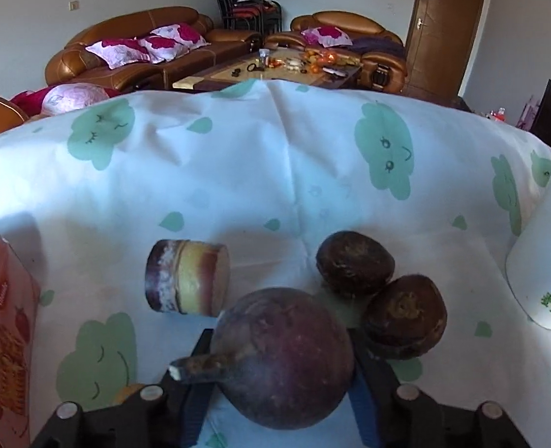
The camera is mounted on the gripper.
how far is the surface at <129, 236> from the surface at <282, 364> in real life
Report lengths in cm. Just the number.
12.1
How much more distant than the surface at <282, 364> is the surface at <358, 43>, in cm? Just the number.
271.9
What's the spatial distance between the surface at <305, 361> and the surface at <294, 170>, in cm? Just the number.
11.4
does the camera sit more than 8 centimetres from the surface at <294, 170>
yes
How far is the surface at <167, 140> beyond the surface at <305, 361> as seen from the camera, in cm? Just the number.
7.6
